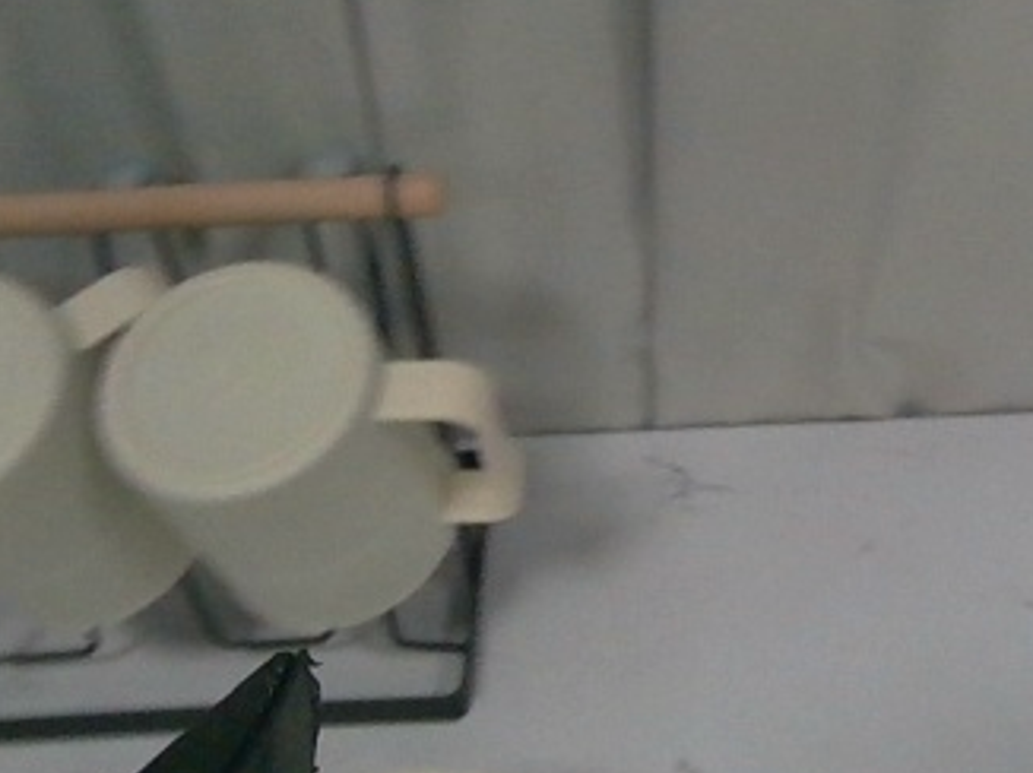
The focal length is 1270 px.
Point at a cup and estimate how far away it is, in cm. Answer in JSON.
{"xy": [258, 416], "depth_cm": 33.0}
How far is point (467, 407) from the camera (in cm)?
34.2
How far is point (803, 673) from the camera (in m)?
0.448
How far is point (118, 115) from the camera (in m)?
0.426
